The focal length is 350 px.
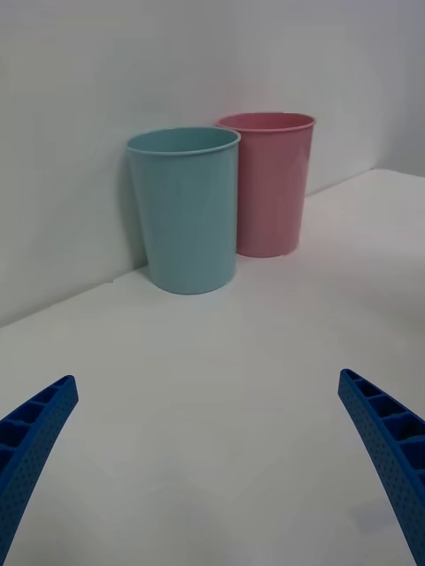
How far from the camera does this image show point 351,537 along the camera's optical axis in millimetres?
276

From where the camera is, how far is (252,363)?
0.44 m

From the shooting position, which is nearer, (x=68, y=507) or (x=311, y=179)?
(x=68, y=507)

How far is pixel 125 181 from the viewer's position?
0.55 m

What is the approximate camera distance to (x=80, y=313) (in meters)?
0.54

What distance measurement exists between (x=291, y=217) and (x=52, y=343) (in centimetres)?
43.8

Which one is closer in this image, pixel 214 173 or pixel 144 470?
pixel 144 470

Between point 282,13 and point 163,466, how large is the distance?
716 mm

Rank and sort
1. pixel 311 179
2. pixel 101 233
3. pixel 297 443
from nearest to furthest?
pixel 297 443, pixel 101 233, pixel 311 179

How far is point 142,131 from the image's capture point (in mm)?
533

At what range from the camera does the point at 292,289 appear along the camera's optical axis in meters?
0.56

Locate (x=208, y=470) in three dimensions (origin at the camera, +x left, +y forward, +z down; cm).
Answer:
(0.3, 32.8, 17.6)

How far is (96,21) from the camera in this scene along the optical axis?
1.420 feet

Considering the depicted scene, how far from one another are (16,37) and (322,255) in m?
0.55

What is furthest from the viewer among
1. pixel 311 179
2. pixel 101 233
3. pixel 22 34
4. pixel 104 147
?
pixel 311 179

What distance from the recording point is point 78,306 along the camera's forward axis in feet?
1.82

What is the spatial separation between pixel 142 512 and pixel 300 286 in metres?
0.39

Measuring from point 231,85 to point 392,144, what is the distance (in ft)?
2.22

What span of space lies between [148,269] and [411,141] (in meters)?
0.98

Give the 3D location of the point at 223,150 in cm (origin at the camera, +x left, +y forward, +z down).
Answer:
(-1.6, 45.3, -17.5)

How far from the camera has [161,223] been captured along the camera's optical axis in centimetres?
49.8

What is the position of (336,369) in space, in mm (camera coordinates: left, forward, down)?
(-151, 420, 102)

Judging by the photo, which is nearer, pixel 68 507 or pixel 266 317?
pixel 68 507
